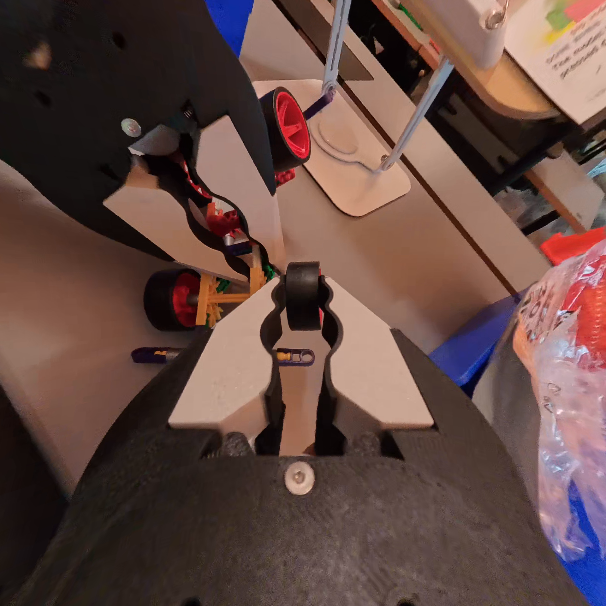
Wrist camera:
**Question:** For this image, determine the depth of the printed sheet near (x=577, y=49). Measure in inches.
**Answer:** 7 inches

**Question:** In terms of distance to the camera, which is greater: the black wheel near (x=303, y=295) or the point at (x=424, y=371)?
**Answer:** the black wheel near (x=303, y=295)

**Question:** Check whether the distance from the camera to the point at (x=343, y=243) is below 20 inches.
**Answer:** yes

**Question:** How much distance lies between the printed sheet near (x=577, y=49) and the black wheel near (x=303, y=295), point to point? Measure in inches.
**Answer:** 10 inches

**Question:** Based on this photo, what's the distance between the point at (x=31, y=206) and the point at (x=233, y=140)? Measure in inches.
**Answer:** 7 inches

